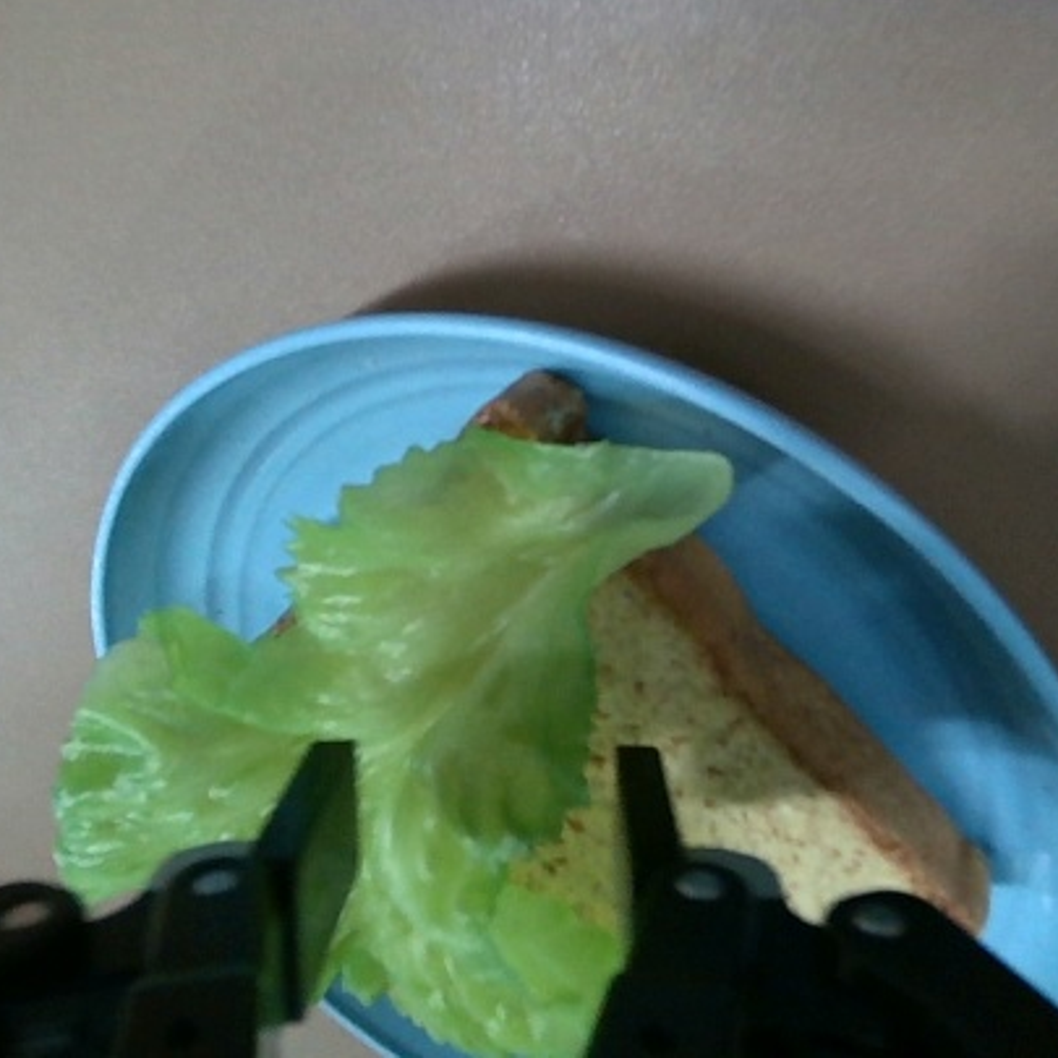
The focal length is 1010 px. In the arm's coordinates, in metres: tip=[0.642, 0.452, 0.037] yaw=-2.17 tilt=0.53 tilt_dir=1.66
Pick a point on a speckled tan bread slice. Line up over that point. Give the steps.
Speckled tan bread slice: at (761, 761)
Where the gripper would land: (488, 803)
Offset right in the picture ≈ 0.040 m
Offset up in the picture ≈ 0.004 m
Picture right, in the arm's axes = (cos(yaw), sin(yaw)) = (cos(-2.17), sin(-2.17)) = (-0.564, -0.826)
Picture up, in the arm's axes = (-sin(yaw), cos(yaw)) = (0.826, -0.564)
Move = offset right * picture right + offset up * picture up = 0.040 * (-0.564, -0.826) + 0.004 * (0.826, -0.564) = (-0.019, -0.035) m
Target = tip + move = (0.642, 0.452) + (-0.019, -0.035) = (0.623, 0.417) m
Length of the move = sqrt((-0.019)^2 + (-0.035)^2) = 0.040 m
Lined up already (within 0.02 m)? 0.040 >= 0.02, so no
